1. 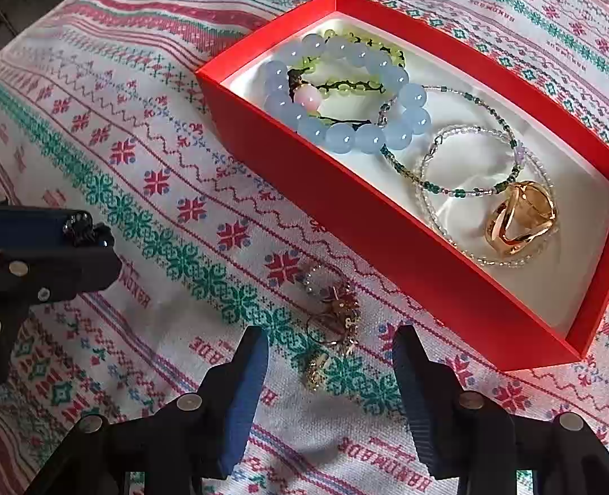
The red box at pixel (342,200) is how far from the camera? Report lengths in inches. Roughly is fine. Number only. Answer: 5
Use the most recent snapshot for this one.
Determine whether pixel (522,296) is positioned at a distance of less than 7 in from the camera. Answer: yes
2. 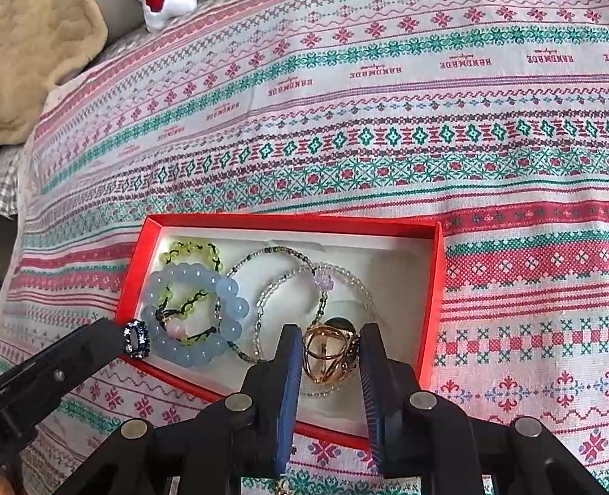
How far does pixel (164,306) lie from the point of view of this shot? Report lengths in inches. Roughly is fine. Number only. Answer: 8
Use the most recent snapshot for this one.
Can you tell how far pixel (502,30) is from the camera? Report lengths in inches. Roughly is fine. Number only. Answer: 8
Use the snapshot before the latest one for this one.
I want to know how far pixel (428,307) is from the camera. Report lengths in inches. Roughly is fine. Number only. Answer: 6
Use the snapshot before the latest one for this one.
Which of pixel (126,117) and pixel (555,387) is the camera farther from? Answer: pixel (126,117)
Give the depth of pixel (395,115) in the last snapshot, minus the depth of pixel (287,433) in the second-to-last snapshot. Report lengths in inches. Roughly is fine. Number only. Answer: 4
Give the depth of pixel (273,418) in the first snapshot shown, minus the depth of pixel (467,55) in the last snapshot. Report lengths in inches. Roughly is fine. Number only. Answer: -4
